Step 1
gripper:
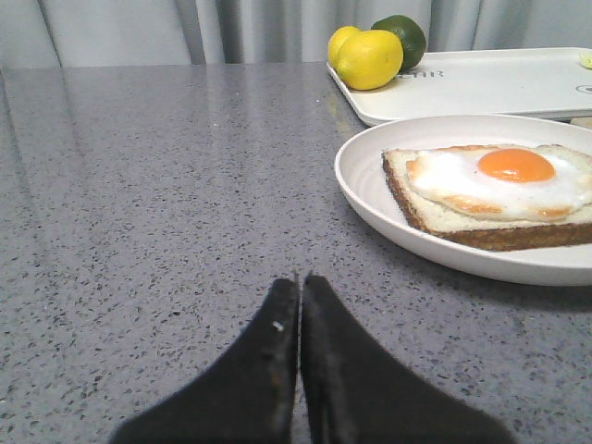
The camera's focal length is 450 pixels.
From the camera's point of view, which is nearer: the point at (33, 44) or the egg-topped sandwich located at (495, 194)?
The egg-topped sandwich located at (495, 194).
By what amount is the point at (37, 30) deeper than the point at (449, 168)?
365 mm.
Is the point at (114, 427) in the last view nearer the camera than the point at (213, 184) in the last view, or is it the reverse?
The point at (114, 427) in the last view.
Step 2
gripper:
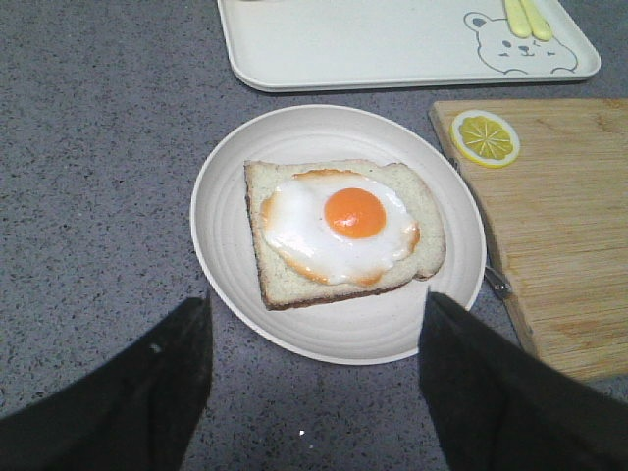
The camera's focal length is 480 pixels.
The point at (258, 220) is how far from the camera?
313 mm.
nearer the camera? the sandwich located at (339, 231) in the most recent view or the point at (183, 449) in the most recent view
The point at (183, 449) in the most recent view.
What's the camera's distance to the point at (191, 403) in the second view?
96 mm.
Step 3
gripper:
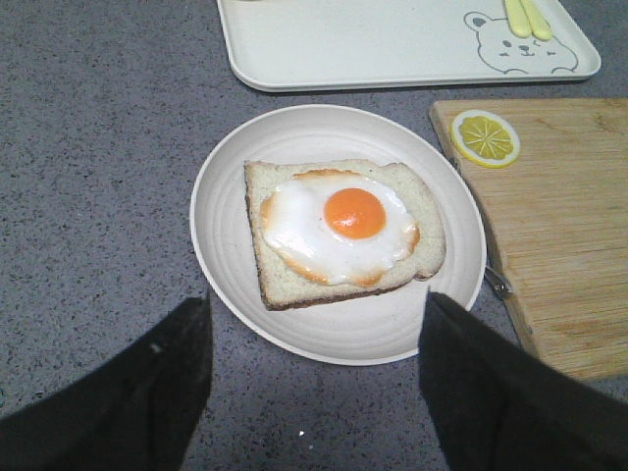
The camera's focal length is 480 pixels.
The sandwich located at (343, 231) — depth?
313 mm.
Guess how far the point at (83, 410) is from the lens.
68 mm.
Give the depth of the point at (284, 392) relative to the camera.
279 mm.
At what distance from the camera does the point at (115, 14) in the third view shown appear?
422 mm.
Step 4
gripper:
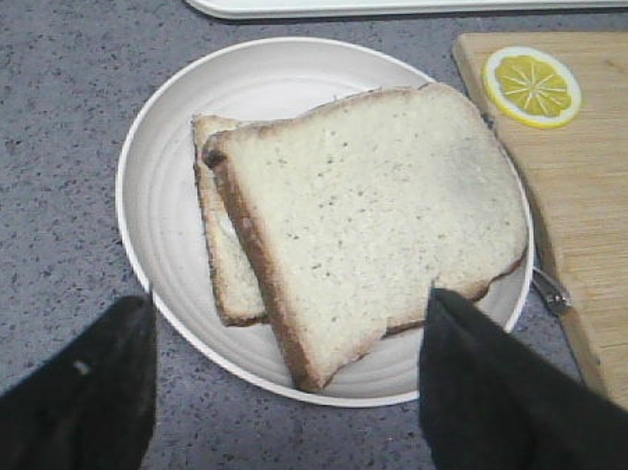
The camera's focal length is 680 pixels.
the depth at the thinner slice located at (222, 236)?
307 mm.
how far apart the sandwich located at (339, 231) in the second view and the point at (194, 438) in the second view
145 mm.
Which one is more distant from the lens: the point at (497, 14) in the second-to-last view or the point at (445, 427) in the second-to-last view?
The point at (497, 14) in the second-to-last view.
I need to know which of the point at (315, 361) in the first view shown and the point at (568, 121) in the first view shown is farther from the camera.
The point at (568, 121) in the first view shown.
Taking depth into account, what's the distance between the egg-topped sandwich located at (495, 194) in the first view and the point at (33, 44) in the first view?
657 mm.
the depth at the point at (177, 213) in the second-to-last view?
329 mm.
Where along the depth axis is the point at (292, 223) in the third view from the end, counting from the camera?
310 mm.
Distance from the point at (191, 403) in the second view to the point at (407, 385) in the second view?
224 mm.
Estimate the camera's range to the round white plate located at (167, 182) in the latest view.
329 mm.
